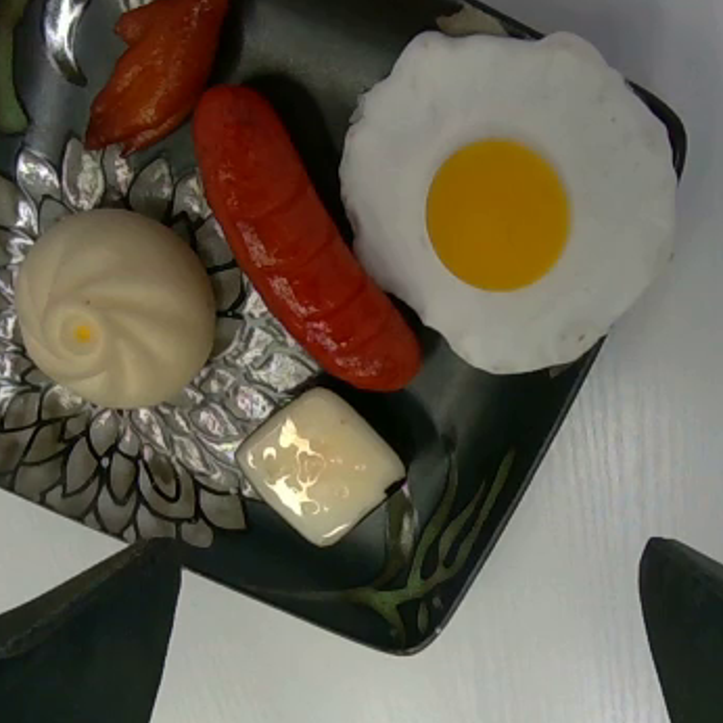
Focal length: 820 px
the fried egg at (506, 176), width
Answer in inches. Round it. Just the number.
3
How long is it, the red sausage at (289, 245)? Answer in inches. Round it. Just the number.
4
